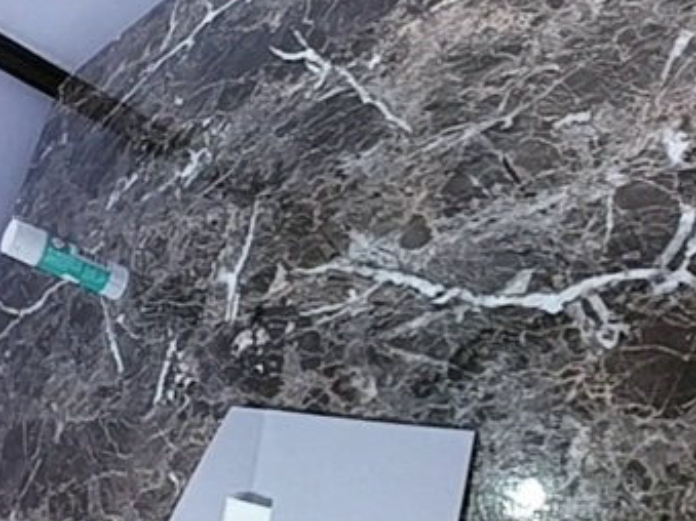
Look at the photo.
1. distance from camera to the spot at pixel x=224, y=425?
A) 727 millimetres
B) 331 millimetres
B)
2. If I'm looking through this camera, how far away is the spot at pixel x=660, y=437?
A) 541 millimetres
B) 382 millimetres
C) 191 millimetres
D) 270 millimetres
C)
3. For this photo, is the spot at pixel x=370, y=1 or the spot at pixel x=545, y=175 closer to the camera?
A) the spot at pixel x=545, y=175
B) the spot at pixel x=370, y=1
A)
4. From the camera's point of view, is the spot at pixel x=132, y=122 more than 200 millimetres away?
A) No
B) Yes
B)
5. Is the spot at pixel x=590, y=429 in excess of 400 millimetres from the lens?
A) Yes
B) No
B)
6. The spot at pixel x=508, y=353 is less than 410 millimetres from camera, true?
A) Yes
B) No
A)
